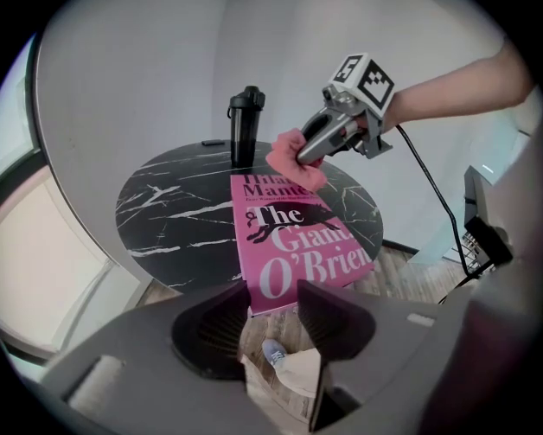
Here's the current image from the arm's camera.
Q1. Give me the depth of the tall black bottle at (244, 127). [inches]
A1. The depth is 12 in.

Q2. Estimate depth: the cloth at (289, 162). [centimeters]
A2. About 19 cm from the camera.

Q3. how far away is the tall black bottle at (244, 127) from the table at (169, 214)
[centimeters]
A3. I get 28 cm.

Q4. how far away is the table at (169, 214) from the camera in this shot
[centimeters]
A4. The depth is 19 cm.

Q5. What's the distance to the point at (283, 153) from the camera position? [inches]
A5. It's about 8 in away.

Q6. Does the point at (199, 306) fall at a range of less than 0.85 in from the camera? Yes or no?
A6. No

